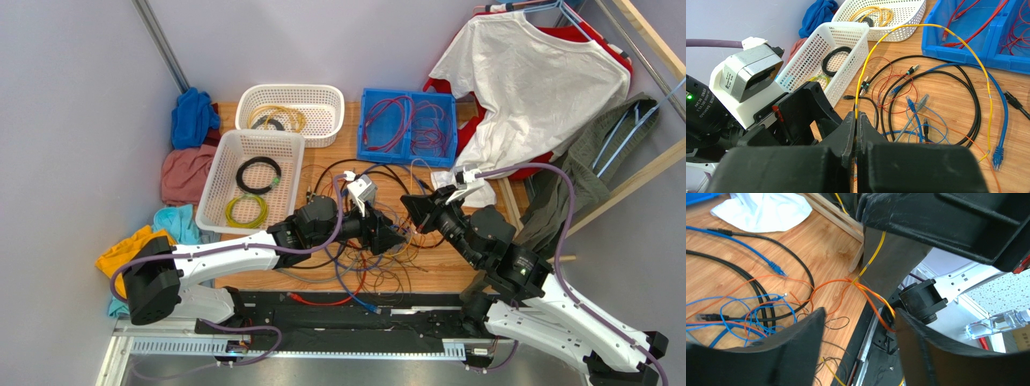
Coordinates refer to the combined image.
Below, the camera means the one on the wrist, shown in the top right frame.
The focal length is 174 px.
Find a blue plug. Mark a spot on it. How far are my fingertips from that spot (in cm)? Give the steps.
Where the fingertips would meet: pixel (855, 115), depth: about 14.9 cm
Blue plug: pixel (997, 155), depth: about 31.5 cm
Forward = object depth - fingertip depth = 31.5 - 14.9 = 16.6 cm
Right of the fingertips: about 26.1 cm
Down from the fingertips: about 9.2 cm
Total distance = sqrt(forward^2 + right^2 + down^2) = sqrt(16.6^2 + 26.1^2 + 9.2^2) = 32.3 cm
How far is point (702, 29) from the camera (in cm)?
58.8
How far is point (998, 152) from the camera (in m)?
0.315
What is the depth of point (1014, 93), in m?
0.366
